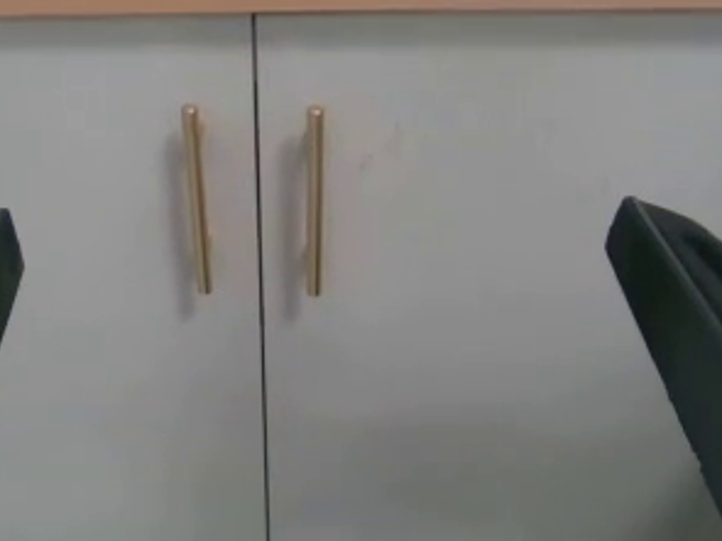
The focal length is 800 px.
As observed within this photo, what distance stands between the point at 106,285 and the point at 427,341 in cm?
25.2

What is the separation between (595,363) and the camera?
66.2 centimetres

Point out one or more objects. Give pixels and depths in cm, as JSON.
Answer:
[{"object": "cabinet doors", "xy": [263, 282], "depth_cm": 59.5}]

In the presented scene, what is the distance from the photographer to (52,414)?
2.168ft

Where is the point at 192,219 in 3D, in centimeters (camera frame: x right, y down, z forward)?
(-11.2, -3.4, 51.8)

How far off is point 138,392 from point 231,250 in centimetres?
16.8

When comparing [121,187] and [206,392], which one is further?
[206,392]

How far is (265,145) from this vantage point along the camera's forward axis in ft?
1.728

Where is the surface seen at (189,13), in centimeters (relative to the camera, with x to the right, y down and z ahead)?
(-10.4, -15.5, 47.0)

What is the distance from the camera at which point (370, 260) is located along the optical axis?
58.9 centimetres

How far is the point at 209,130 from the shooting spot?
51.8 cm

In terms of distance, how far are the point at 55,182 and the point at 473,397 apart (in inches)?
14.80

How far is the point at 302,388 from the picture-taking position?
66.0cm

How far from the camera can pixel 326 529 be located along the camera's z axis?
2.544ft

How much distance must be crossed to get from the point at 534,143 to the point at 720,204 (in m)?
0.143

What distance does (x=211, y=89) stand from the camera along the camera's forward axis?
50.0cm

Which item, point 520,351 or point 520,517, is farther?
point 520,517

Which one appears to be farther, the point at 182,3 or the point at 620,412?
the point at 620,412
